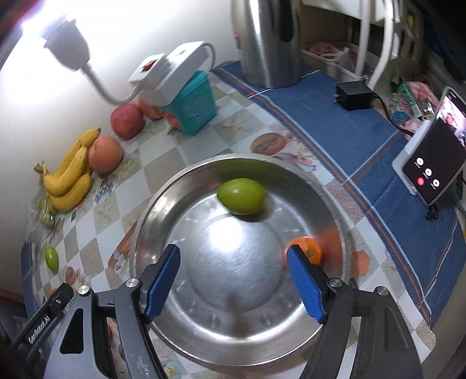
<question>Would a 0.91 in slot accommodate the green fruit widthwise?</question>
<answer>no</answer>
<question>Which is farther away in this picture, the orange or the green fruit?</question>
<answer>green fruit</answer>
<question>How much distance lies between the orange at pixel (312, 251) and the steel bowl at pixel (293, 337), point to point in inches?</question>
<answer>3.5</answer>
